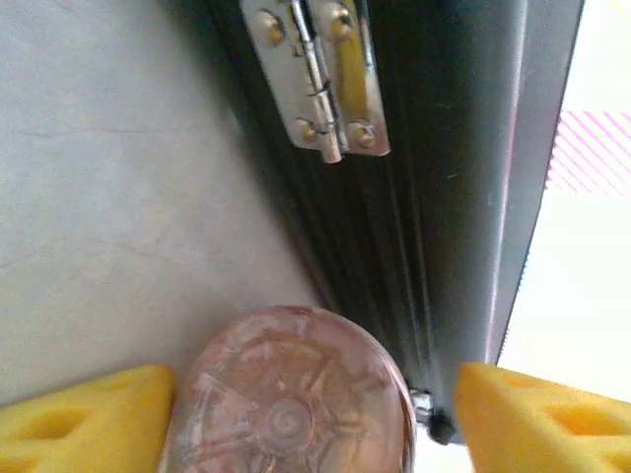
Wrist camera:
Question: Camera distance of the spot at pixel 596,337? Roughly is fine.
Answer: roughly 50 centimetres

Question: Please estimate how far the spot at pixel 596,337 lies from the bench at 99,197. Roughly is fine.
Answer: roughly 61 centimetres

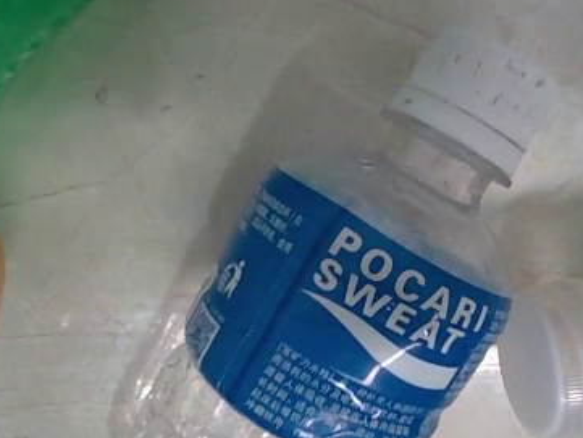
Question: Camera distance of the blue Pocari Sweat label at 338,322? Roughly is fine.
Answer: roughly 12 centimetres

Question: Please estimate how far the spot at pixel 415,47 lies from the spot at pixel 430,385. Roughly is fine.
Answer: roughly 9 centimetres

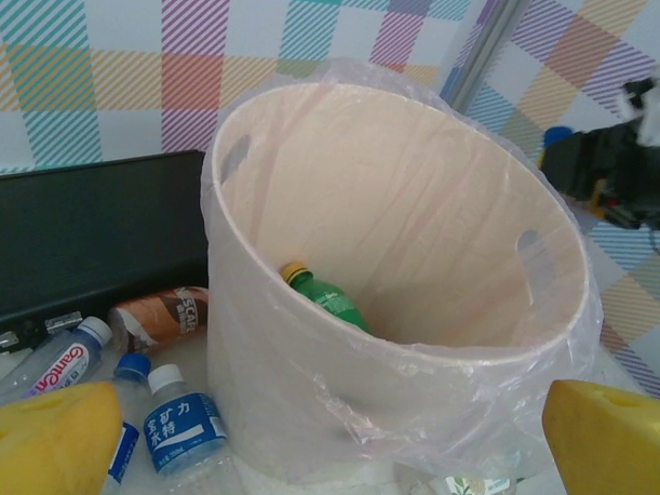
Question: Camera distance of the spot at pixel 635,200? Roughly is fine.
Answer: roughly 35 centimetres

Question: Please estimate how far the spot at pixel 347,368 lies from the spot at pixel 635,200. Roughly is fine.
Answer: roughly 31 centimetres

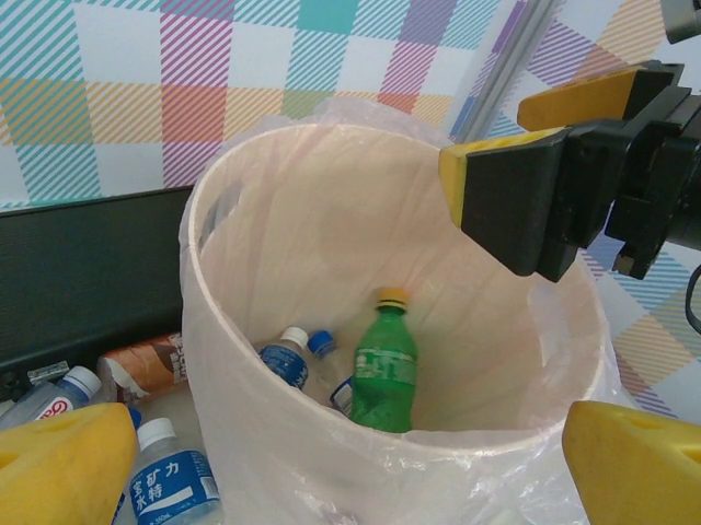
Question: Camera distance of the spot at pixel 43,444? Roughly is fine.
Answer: roughly 7 centimetres

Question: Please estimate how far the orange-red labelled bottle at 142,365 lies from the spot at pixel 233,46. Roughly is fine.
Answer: roughly 42 centimetres

